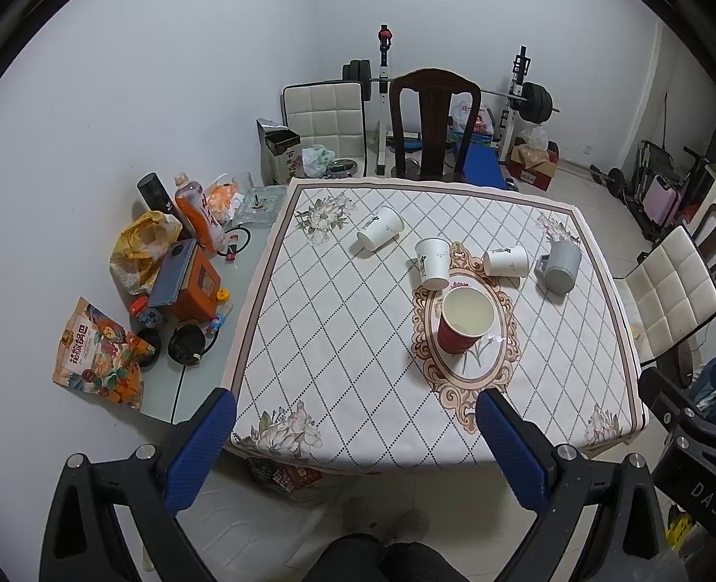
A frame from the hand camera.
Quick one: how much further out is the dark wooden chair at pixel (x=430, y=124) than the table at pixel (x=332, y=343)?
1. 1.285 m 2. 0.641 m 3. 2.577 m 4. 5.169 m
2
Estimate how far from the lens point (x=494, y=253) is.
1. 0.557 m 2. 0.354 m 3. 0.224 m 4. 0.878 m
1
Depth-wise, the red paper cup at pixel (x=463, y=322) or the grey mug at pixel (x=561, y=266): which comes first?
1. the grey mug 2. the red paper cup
2
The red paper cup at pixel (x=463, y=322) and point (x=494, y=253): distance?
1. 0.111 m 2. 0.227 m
2
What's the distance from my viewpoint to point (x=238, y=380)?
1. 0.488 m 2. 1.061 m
1
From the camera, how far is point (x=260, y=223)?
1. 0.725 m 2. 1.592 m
1
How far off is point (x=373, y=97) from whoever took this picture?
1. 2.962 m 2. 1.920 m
2
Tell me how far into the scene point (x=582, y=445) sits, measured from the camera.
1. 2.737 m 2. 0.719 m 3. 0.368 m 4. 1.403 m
3
